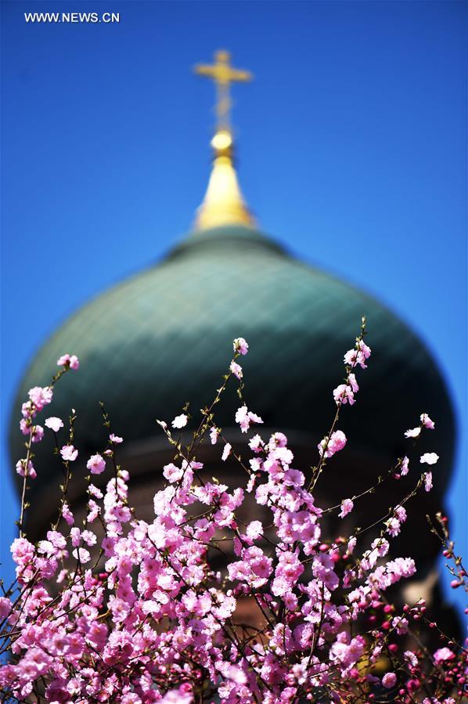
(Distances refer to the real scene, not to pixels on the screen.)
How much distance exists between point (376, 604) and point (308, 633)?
26 cm

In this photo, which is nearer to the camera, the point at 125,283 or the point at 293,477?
the point at 293,477

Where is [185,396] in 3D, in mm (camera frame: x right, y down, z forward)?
(-677, 617, 15688)

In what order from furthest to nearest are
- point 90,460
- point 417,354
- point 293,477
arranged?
point 417,354 → point 90,460 → point 293,477

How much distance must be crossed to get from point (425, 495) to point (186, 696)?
13.1 metres

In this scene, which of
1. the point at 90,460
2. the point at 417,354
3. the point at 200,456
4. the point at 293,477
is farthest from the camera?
the point at 417,354

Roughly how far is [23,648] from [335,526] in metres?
9.78

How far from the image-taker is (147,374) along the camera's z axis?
52.3ft

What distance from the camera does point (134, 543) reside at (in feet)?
13.4

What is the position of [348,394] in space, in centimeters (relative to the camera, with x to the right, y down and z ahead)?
(44, 16, 437)

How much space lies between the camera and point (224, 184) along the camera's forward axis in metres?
21.8

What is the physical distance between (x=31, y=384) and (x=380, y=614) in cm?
1284

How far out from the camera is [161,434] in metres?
15.5

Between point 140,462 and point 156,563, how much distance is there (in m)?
10.8

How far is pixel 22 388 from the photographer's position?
1733 cm

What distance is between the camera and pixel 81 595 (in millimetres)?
4426

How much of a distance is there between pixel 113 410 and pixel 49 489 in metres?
1.50

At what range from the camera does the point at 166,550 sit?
13.5ft

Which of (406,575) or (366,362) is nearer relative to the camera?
(406,575)

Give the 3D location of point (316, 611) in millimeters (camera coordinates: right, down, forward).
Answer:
(294, 924, 4043)

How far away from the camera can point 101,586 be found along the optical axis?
14.0ft

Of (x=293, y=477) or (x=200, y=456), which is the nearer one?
(x=293, y=477)

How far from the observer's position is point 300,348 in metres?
16.1
